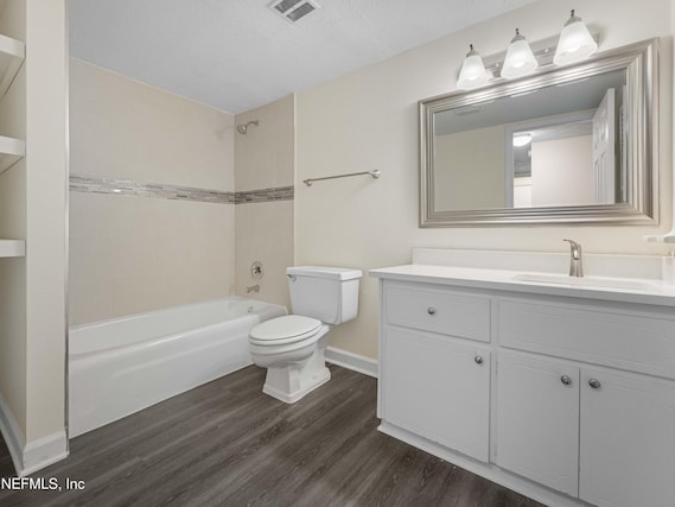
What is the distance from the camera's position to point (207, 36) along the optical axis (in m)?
1.89

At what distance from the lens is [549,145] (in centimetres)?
162

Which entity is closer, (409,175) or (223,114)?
(409,175)

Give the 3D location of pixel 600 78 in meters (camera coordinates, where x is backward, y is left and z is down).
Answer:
(-1.49, -1.21, -0.80)

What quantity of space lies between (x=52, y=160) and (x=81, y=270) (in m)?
1.15

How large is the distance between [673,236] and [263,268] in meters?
2.57

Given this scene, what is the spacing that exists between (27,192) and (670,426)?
7.94ft

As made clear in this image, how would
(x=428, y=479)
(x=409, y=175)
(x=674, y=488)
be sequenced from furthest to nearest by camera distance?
(x=409, y=175), (x=428, y=479), (x=674, y=488)

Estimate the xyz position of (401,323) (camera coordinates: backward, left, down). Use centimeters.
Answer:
(-153, -31, 34)

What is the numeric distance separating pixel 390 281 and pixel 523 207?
0.80 meters

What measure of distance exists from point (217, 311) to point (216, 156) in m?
1.45

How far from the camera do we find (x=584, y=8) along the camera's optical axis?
152cm

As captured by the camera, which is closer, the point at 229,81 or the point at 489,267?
the point at 489,267

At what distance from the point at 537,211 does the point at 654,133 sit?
1.68ft

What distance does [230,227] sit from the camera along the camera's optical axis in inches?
123

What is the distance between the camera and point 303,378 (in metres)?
2.04

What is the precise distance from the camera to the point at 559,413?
3.74 ft

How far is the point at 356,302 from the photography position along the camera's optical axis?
2.25 metres

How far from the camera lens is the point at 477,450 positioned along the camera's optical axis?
132 cm

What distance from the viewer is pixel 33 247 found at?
131 cm

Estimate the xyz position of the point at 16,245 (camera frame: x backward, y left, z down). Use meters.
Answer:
(-1.28, 1.31, -0.03)

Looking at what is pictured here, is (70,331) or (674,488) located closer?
(674,488)

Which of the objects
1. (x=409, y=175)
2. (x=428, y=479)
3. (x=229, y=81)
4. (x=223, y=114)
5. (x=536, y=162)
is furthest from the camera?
(x=223, y=114)
